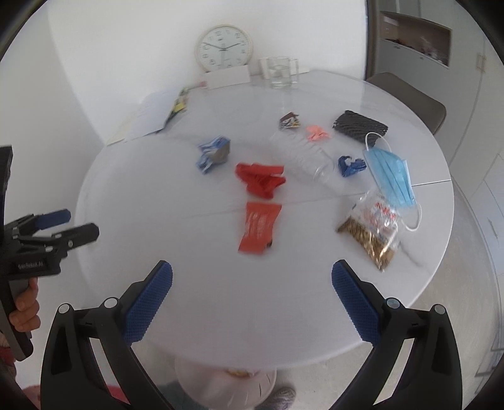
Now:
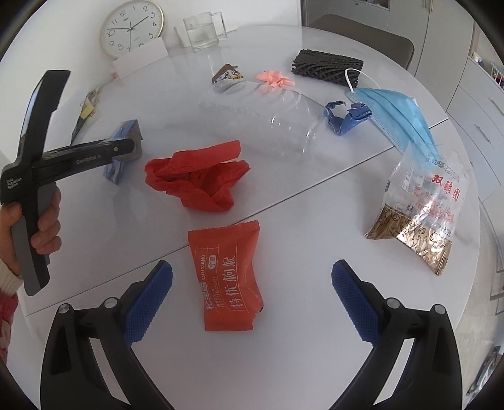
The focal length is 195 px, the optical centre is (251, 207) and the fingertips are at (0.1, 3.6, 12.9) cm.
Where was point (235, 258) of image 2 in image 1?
[266, 217]
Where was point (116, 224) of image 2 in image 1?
[202, 191]
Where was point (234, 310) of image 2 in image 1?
[257, 238]
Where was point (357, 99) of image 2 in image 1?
[367, 156]
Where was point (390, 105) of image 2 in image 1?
[385, 163]
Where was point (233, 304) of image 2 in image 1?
[258, 236]
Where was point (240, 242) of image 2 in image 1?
[270, 210]
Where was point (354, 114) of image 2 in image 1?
[353, 165]
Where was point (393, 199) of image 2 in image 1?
[354, 213]
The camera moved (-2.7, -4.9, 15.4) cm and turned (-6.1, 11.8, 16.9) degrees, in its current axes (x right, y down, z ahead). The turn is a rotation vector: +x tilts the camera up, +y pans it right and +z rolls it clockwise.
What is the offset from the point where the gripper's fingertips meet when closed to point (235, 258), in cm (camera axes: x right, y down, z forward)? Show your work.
Same point in image 1: (266, 217)
Lens distortion: small
Without the rotation = (266, 217) rotated by (6.1, -11.8, -16.9) degrees = (225, 198)
Shift in y = 198 - 258 = -60 px
Pixels from centre = 198 - 207 = -9 px
Depth = (focal length * move down - pixels from centre * move ahead) / shift = (195 * (-4.9) - (-9) * 15.4) / (-60) = (-955.5 - (-138.6)) / (-60) = -816.9 / (-60) = 13.6 cm
Right of the camera = (x - centre x) * depth / focal length = (235 - 251) * 13.6 / 195 = -1.1 cm
Down from the camera = (y - centre y) * depth / focal length = (258 - 207) * 13.6 / 195 = 3.6 cm
Offset = (right, down, depth) - fingertips = (-1.1, 3.6, 13.6) - (0.1, 3.6, 12.9) = (-1.2, 0.0, 0.7) cm
Between the fingers? maybe
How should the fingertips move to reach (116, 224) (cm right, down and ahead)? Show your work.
Same point in image 1: (202, 191)
Lens distortion: too large to triangulate
Depth: about 18.1 cm
Right of the camera: about -15.2 cm
Down from the camera: about 1.9 cm
Offset = (right, down, depth) - fingertips = (-15.2, 1.9, 18.1) - (0.1, 3.6, 12.9) = (-15.3, -1.7, 5.2) cm
Between the fingers? no
